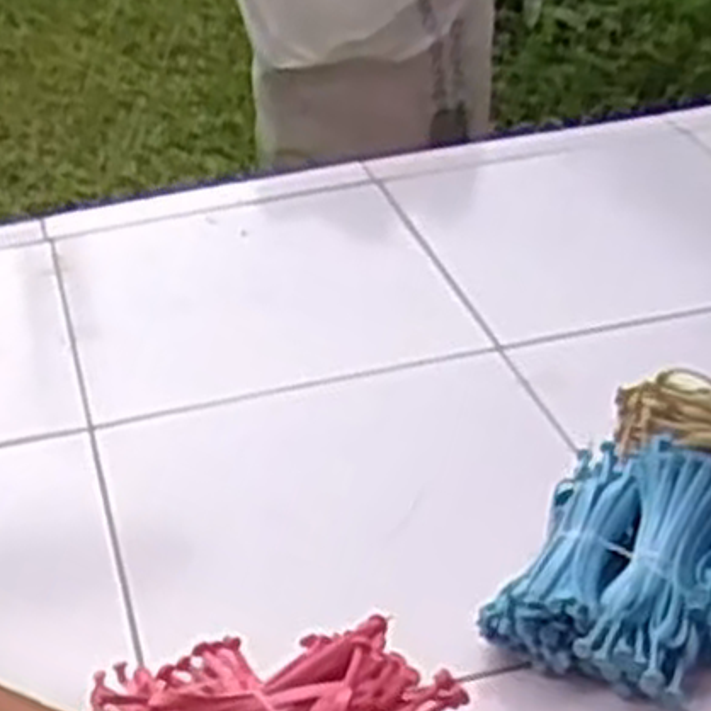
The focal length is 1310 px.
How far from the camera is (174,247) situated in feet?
4.667

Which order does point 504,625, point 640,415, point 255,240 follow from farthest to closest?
point 255,240 → point 640,415 → point 504,625

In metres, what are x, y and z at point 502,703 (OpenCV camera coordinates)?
(0.102, 0.243, 0.922)

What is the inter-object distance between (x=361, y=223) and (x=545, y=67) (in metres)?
0.760

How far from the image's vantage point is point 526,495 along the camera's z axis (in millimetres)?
1161

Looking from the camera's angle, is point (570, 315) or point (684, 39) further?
point (684, 39)

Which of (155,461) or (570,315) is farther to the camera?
(570,315)

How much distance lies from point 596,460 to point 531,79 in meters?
1.216

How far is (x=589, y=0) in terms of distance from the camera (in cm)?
226.1

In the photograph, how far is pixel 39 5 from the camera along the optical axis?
107.36 inches

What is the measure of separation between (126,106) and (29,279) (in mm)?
990

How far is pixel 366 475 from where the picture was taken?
1174 mm

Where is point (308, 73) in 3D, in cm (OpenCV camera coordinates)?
(-6.2, -36.5, 172.0)

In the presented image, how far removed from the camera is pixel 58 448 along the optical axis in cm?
115.8

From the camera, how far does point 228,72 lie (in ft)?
7.879

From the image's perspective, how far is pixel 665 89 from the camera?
2.189m

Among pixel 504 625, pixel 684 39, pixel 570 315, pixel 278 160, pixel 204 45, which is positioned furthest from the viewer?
pixel 204 45

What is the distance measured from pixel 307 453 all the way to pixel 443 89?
0.777 metres

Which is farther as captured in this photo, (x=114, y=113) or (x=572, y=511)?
(x=114, y=113)

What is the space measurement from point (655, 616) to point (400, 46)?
101.9cm

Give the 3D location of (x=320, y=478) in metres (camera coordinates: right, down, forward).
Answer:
(-0.031, 0.110, 1.174)

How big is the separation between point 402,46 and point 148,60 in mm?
962

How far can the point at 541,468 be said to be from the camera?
1156mm
